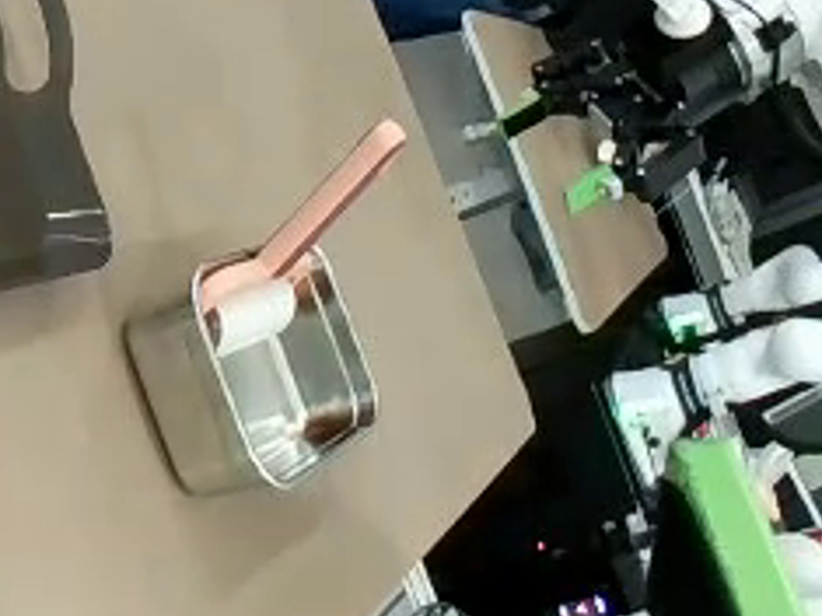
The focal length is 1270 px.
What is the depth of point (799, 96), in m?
0.891
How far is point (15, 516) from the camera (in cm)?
53.0
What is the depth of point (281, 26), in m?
1.036
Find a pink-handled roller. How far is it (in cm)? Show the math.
Location: (383, 141)
Endpoints: (203, 315), (404, 135)
Size in the image = sqrt((404 - 203)**2 + (315 - 135)**2) = 270 px
True size ~ 14.2 cm
Depth = focal length * true size / size in the image = 1270 * 14.2 / 270 = 66.8 cm
